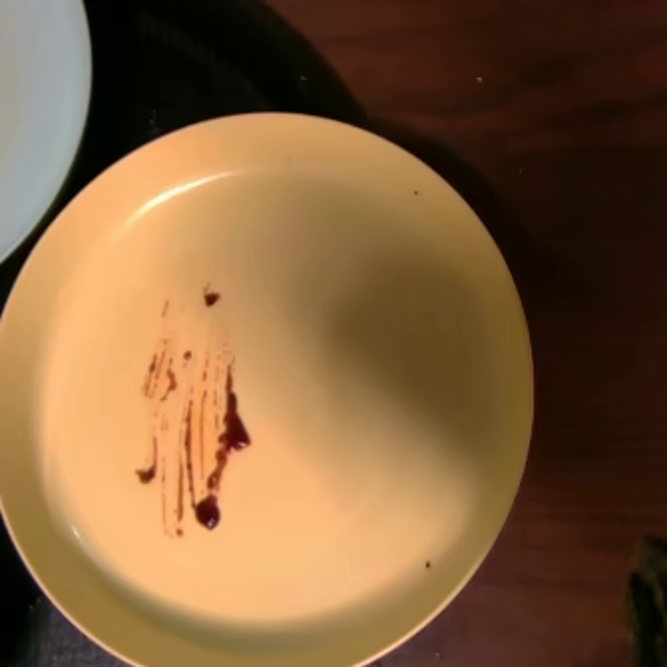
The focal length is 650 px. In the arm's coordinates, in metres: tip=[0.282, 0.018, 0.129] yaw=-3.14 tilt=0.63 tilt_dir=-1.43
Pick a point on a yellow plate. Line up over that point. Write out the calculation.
Yellow plate: at (265, 277)
Going straight down, the gripper lands at: (333, 533)
Offset right in the picture ≈ -0.023 m
Offset up in the picture ≈ 0.083 m
Picture right, in the arm's axes = (cos(yaw), sin(yaw)) = (cos(-3.14), sin(-3.14)) = (-1.000, -0.002)
Picture up, in the arm's axes = (-sin(yaw), cos(yaw)) = (0.002, -1.000)
Move = offset right × picture right + offset up × picture up = -0.023 × (-1.000, -0.002) + 0.083 × (0.002, -1.000) = (0.023, -0.083) m
Goal = tip + move = (0.282, 0.018) + (0.023, -0.083) = (0.305, -0.065) m
Length of the move = √(0.023² + (-0.083)²) = 0.086 m
Lined up to begin with (within 0.02 m)? 0.086 ≥ 0.02, so no
